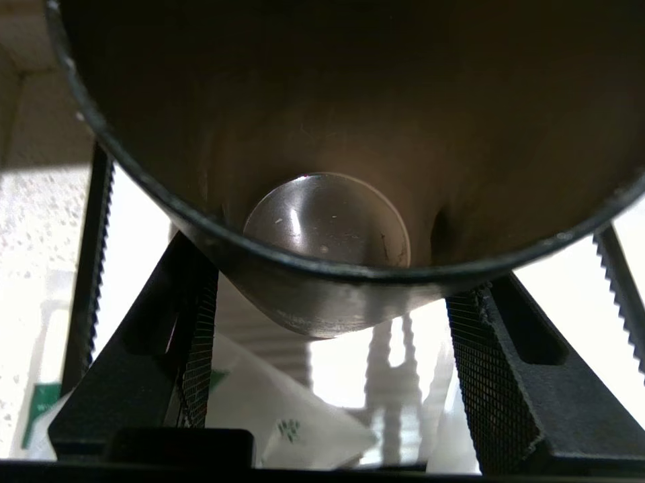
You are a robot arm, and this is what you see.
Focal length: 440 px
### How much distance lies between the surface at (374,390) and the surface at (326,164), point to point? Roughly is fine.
0.08 metres

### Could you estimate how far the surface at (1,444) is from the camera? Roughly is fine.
0.20 metres

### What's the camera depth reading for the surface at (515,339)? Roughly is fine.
0.08 metres

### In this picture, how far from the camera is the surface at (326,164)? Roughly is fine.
0.14 metres

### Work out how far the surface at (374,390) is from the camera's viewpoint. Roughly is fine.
0.16 metres

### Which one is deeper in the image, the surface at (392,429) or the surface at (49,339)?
the surface at (49,339)

